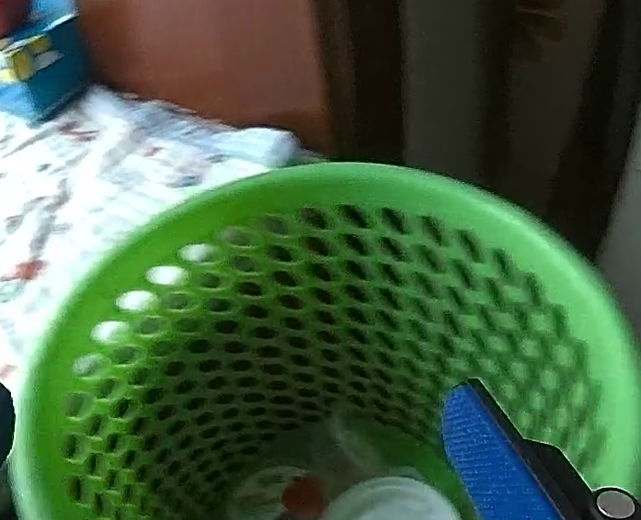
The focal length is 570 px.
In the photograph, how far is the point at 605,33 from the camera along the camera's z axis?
0.524m

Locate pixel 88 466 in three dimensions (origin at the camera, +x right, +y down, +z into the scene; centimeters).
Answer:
(-10.6, 9.9, 23.9)

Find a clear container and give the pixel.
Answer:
[274,508]

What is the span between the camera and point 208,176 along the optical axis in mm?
401

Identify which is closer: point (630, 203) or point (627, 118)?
point (630, 203)

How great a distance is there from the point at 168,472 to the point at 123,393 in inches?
3.21

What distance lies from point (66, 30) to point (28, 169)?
6.14 inches

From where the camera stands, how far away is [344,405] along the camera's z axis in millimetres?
429

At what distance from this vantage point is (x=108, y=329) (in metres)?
0.278

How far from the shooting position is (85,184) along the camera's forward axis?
1.385 feet

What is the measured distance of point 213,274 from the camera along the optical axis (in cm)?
32.8

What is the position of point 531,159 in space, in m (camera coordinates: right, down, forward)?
(0.269, -0.122, 0.675)

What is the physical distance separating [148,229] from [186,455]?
0.524 ft

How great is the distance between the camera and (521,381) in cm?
29.8

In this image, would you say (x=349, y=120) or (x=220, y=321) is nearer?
(x=220, y=321)

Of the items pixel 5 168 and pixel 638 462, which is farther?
pixel 5 168

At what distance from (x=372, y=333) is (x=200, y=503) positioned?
171 mm

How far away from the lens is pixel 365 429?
433mm
